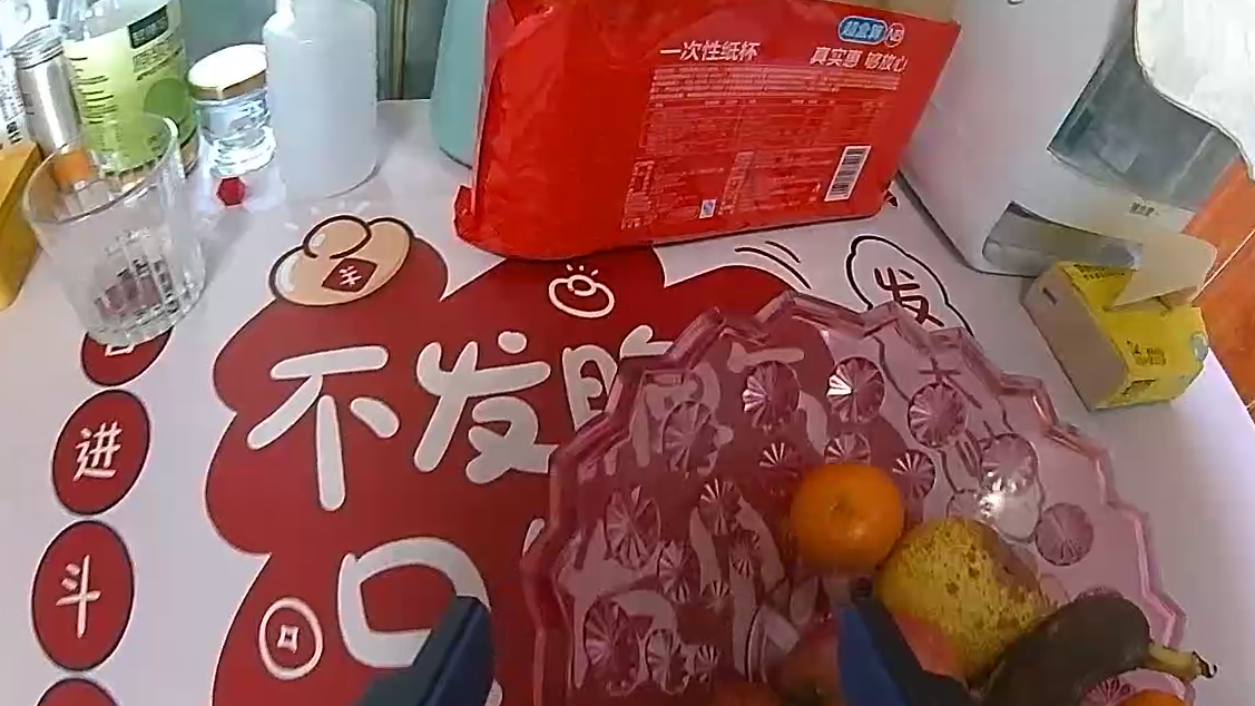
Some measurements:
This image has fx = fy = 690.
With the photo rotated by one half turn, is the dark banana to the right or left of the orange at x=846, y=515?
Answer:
left
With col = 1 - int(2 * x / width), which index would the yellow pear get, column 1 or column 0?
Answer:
column 0
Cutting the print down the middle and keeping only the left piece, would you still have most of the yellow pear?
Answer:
no
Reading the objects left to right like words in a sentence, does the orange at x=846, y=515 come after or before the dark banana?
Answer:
before
